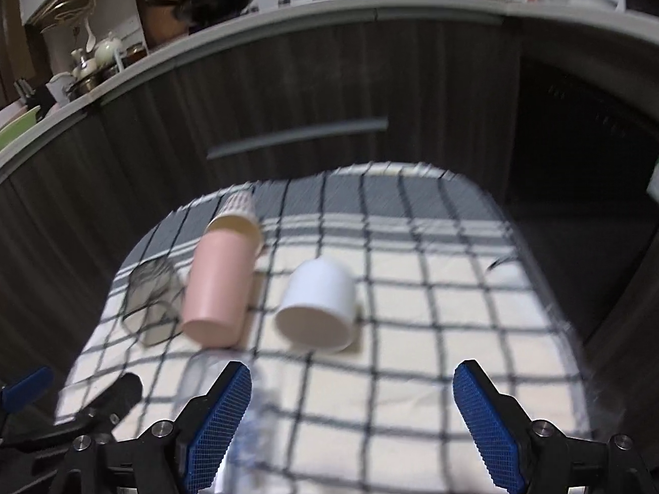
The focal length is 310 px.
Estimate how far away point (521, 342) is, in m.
0.25
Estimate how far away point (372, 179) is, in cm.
47.6
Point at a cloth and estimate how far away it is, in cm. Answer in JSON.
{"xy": [379, 492], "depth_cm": 18.5}
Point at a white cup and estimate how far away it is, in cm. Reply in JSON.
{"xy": [315, 317], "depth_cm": 24.2}
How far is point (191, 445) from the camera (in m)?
0.07
